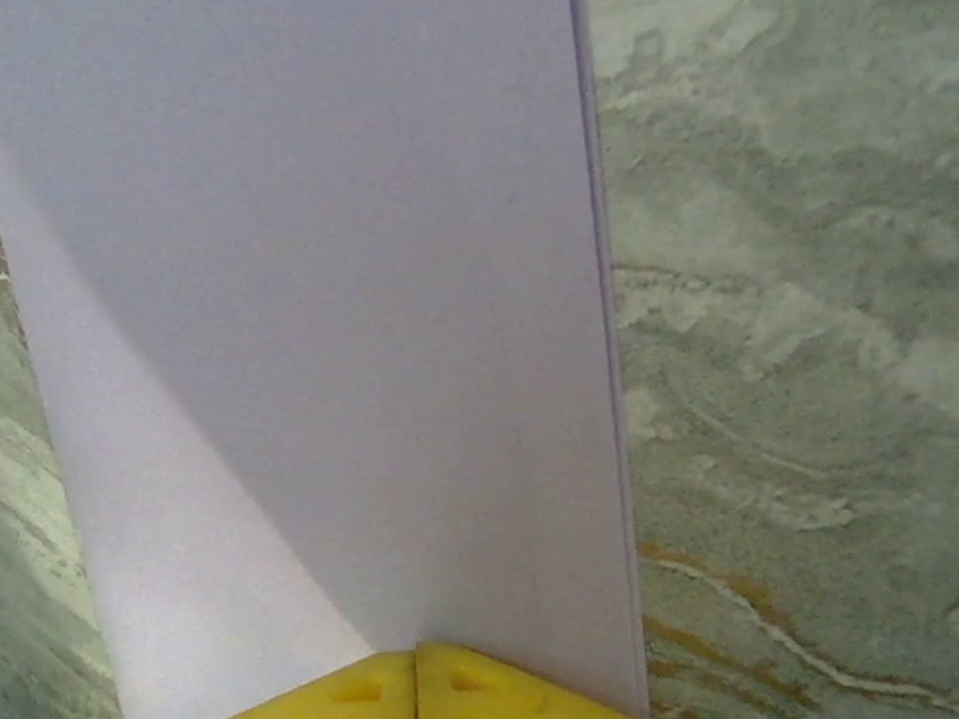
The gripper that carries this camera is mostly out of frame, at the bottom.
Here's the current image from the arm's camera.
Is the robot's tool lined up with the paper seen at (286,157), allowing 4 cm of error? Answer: no
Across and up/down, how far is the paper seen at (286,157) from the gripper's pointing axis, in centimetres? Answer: The gripper should go 1.5 cm left and 5.9 cm up.
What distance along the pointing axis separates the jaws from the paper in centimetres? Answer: The paper: 2.4 cm.
